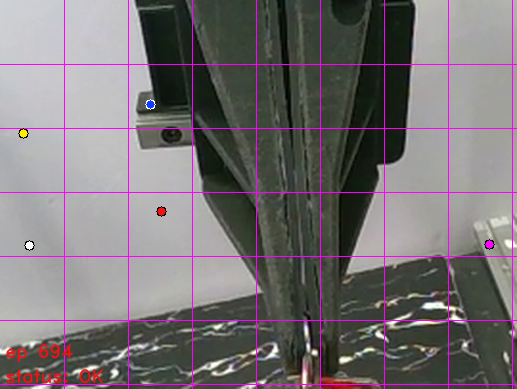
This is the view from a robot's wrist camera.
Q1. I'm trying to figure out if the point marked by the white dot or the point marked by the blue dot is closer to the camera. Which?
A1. the point marked by the blue dot

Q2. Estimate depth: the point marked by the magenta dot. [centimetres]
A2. 80.4 cm

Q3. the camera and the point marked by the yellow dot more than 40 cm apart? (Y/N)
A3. Y

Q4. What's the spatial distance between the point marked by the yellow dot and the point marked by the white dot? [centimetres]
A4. 13.6 cm

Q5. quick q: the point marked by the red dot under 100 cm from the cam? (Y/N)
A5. Y

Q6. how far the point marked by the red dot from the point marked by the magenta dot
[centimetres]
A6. 36.0 cm

